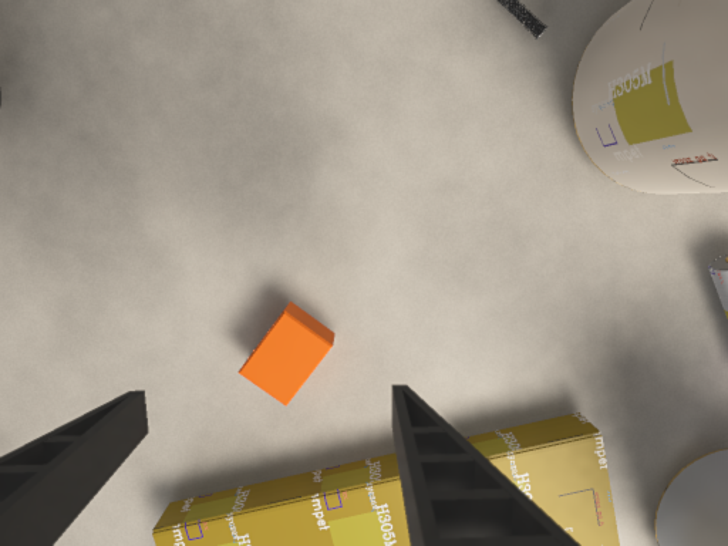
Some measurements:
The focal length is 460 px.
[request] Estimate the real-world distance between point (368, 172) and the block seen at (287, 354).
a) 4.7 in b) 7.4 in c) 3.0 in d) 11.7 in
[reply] c) 3.0 in
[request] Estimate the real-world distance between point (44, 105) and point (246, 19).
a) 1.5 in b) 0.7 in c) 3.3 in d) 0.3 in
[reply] c) 3.3 in
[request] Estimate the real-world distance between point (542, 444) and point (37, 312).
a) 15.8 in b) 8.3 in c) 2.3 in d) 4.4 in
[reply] b) 8.3 in
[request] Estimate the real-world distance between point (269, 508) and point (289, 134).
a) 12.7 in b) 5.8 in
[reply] b) 5.8 in
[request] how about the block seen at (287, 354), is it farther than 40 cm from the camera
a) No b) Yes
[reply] a) No
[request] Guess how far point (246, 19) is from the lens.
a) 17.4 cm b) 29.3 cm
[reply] a) 17.4 cm
